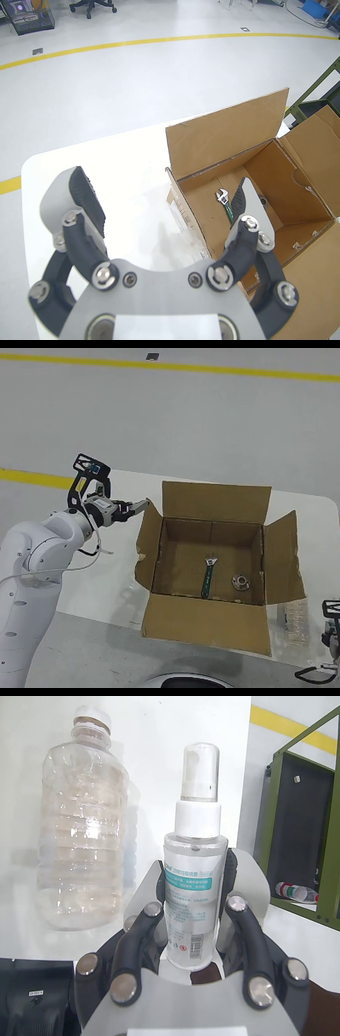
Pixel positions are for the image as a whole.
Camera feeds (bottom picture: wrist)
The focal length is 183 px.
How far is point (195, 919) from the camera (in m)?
0.111
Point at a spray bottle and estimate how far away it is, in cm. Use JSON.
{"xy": [197, 835], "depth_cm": 9.9}
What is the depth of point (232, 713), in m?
0.215
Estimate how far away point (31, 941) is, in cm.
17.9
